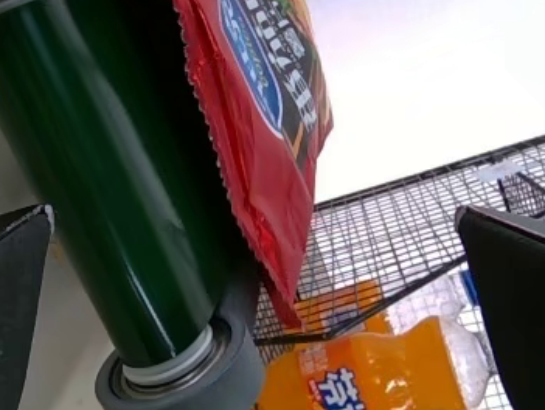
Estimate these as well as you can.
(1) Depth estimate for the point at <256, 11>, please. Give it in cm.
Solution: Approx. 18.4 centimeters.
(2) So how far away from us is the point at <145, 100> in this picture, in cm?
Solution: Approx. 13.4 centimeters.
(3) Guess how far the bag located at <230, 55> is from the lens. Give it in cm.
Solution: Approx. 13.9 centimeters.
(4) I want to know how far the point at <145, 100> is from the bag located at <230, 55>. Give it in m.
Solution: Approx. 0.022 meters.
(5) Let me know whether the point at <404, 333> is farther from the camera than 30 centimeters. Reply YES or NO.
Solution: YES.
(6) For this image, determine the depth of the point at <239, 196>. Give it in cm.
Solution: Approx. 14.4 centimeters.
